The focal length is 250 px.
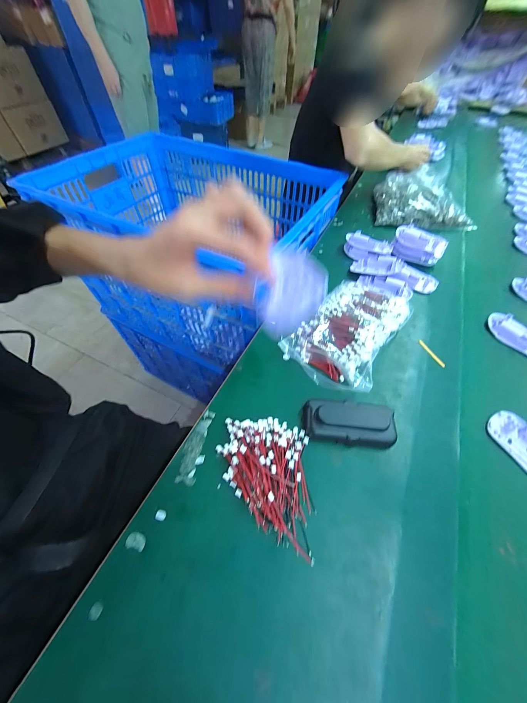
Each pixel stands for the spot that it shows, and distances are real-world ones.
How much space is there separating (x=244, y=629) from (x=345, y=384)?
26.5cm

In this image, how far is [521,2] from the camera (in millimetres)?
991

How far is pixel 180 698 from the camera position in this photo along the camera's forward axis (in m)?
0.191

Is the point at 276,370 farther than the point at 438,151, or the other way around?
the point at 438,151

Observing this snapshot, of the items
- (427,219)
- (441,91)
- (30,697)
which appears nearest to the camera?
(30,697)

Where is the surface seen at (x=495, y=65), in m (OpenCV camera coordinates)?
(1.105, -1.360, 1.172)

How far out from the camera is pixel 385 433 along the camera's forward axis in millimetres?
285

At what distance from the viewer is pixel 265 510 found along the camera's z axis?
25.3cm

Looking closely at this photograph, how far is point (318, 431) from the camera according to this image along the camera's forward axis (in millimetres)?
293

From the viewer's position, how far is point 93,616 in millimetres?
214

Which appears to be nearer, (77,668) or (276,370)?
(77,668)

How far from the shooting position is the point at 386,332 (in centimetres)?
36.8

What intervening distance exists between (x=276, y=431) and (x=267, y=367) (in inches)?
3.94

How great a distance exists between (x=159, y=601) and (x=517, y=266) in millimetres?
787

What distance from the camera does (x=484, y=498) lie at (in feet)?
0.882

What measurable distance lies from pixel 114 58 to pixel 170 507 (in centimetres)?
198.0

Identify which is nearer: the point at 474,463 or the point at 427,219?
the point at 474,463

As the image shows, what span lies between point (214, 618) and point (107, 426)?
0.298m

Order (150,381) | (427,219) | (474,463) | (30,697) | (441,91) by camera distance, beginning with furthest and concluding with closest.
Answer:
1. (441,91)
2. (150,381)
3. (427,219)
4. (474,463)
5. (30,697)

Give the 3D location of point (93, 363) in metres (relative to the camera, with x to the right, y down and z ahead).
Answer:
(-0.826, 0.059, 1.194)

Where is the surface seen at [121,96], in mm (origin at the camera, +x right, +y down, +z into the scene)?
(-757, -1354, 1309)

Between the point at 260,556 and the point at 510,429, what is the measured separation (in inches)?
13.16

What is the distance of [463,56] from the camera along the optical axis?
1.197m
